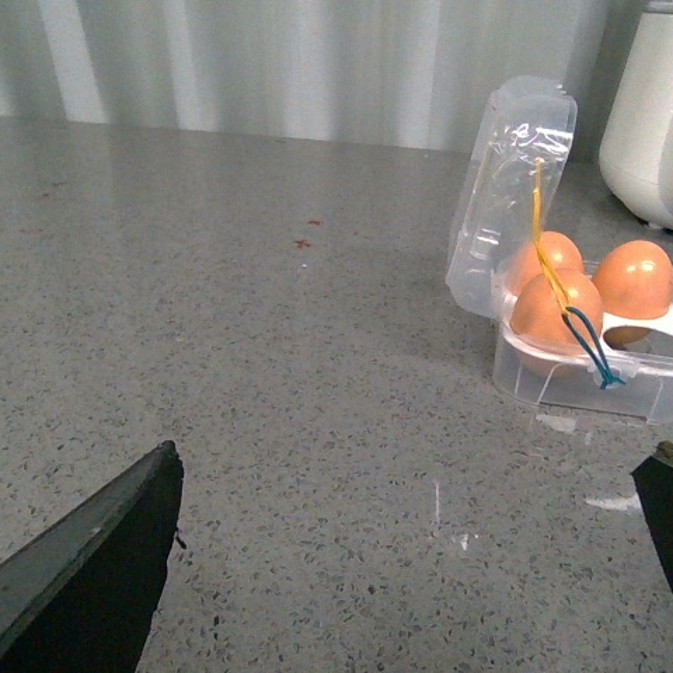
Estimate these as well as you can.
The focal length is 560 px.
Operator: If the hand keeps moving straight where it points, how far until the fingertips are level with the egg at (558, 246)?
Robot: Around 20.3 centimeters.
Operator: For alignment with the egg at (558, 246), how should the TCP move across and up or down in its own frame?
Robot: Right 9.6 centimeters, down 3.3 centimeters.
